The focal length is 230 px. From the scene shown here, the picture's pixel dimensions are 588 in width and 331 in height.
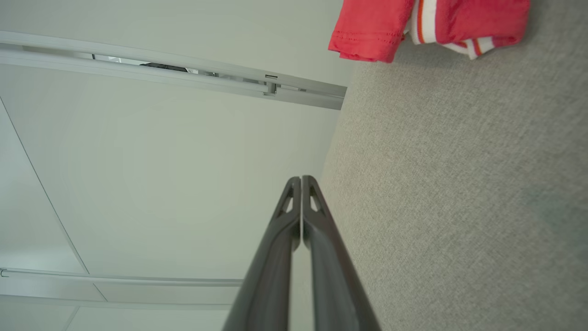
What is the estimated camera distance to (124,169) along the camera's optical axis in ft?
2.54

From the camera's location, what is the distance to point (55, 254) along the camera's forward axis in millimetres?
974

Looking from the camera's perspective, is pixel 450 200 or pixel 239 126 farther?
pixel 239 126

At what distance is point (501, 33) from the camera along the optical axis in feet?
0.38

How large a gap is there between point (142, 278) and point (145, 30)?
1124mm

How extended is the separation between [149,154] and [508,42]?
874mm

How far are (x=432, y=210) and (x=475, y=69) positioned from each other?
0.339ft

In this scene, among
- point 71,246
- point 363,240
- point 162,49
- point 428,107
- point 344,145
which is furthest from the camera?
point 71,246

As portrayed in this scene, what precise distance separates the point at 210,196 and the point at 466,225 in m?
0.85

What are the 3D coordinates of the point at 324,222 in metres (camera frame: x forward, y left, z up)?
(0.078, -0.010, -0.020)

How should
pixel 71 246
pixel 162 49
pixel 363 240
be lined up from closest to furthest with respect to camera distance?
pixel 363 240 < pixel 162 49 < pixel 71 246

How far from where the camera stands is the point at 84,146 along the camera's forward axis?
71.7cm

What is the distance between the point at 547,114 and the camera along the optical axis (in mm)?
109

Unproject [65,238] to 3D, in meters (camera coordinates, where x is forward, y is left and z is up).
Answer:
(0.918, 0.968, -0.315)

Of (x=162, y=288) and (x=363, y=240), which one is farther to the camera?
(x=162, y=288)

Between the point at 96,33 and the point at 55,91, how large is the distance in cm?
22.5

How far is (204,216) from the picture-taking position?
92.4 cm

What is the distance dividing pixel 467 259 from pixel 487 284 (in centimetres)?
1.6

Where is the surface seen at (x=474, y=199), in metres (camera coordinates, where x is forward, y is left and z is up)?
(0.142, -0.115, -0.023)

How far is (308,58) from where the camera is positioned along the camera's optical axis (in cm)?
63.6

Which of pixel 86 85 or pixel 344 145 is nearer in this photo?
pixel 344 145

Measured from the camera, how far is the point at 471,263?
5.48 inches

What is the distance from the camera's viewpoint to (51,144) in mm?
702
